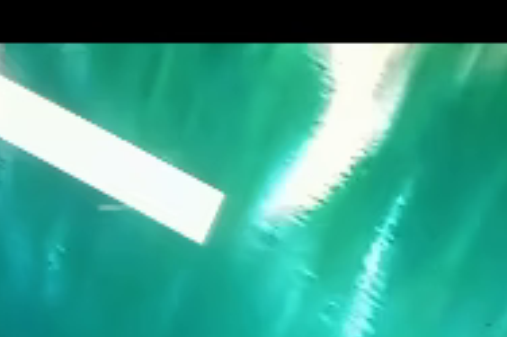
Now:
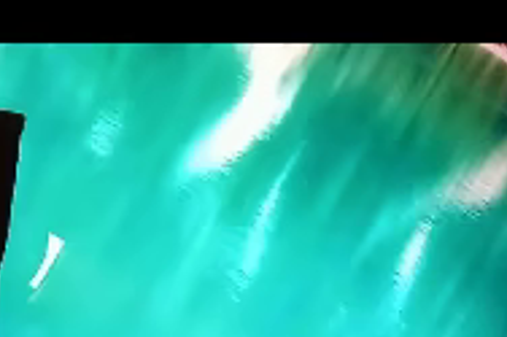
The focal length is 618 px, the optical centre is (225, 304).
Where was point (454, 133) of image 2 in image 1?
out of view
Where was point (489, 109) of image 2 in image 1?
out of view
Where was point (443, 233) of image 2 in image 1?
out of view
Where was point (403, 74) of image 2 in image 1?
out of view
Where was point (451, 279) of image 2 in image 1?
out of view
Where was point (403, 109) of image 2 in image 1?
out of view
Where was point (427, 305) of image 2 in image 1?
out of view
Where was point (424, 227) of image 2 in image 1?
out of view
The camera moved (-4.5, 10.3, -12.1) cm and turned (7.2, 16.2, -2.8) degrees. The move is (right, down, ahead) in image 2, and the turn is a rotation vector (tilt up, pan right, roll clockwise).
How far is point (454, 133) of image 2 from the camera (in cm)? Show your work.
Same point in image 1: out of view, so can't triangulate
Depth ≈ 45.2 cm
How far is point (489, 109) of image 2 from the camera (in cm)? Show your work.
Same point in image 1: out of view, so can't triangulate
Depth ≈ 45.1 cm
